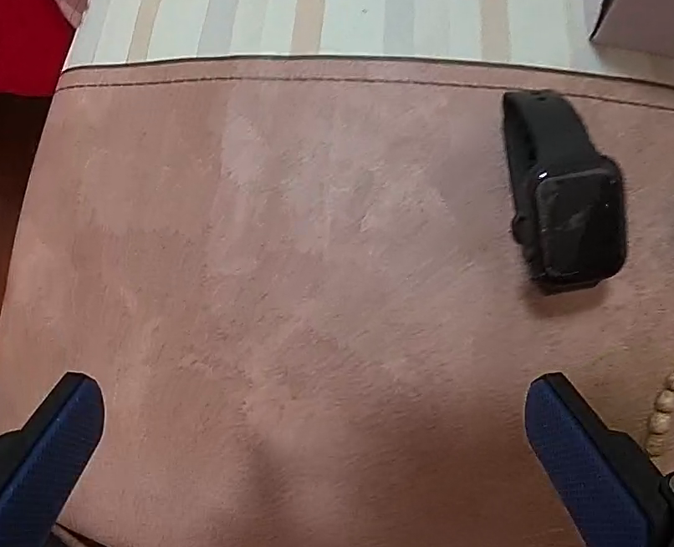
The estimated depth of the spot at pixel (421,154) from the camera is 19.6 cm.
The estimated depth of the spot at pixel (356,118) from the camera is 20.1 cm.
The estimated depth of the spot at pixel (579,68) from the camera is 18.8 cm.
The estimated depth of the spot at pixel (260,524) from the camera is 19.3 cm.
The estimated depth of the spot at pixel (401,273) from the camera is 19.3 cm.
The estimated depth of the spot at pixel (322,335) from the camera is 19.6 cm.
